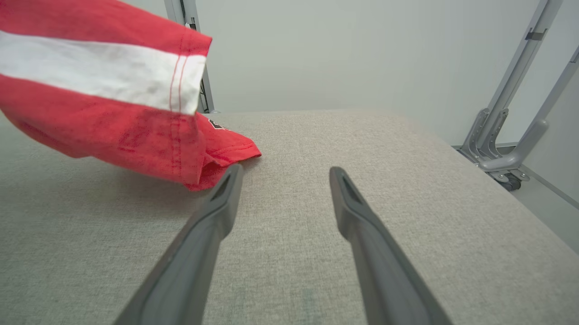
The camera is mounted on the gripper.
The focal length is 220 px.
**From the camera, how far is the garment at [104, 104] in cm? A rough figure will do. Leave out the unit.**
13

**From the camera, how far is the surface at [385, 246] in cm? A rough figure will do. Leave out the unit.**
7

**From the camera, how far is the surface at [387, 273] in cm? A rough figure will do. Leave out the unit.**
6

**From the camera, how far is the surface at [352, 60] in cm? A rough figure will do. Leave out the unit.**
65

